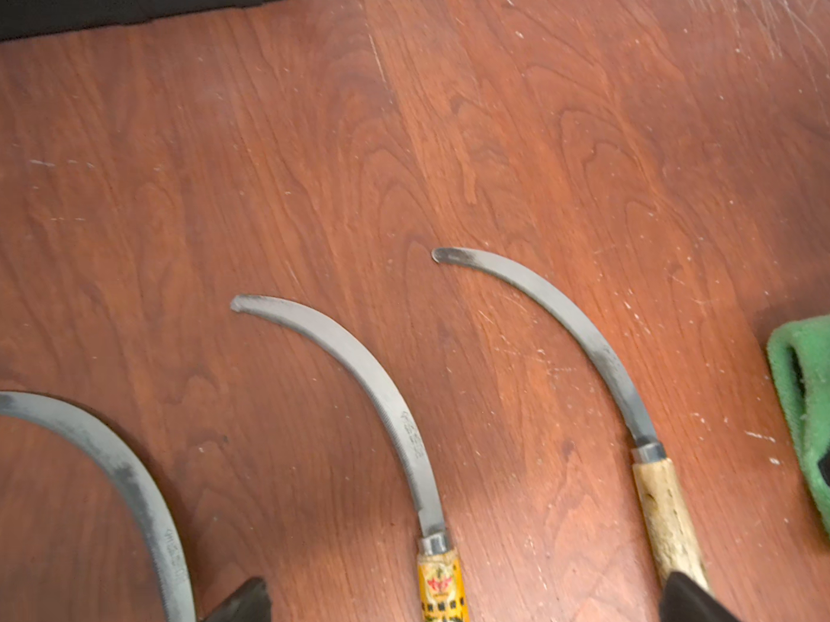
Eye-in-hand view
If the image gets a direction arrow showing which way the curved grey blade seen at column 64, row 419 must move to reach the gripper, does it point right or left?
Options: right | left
right
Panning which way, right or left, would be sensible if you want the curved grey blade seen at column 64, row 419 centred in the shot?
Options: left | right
left
